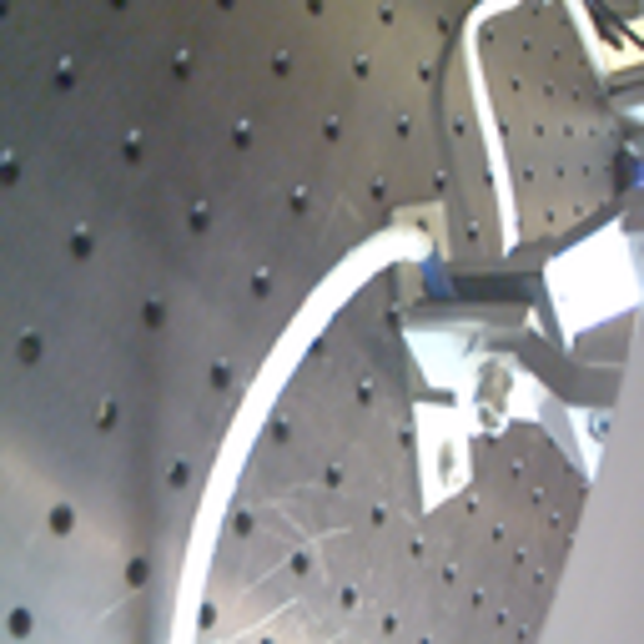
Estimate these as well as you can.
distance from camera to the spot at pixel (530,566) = 25.3 centimetres
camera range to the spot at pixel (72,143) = 13.2 centimetres
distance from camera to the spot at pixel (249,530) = 16.2 centimetres
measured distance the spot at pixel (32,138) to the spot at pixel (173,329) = 5.7 centimetres
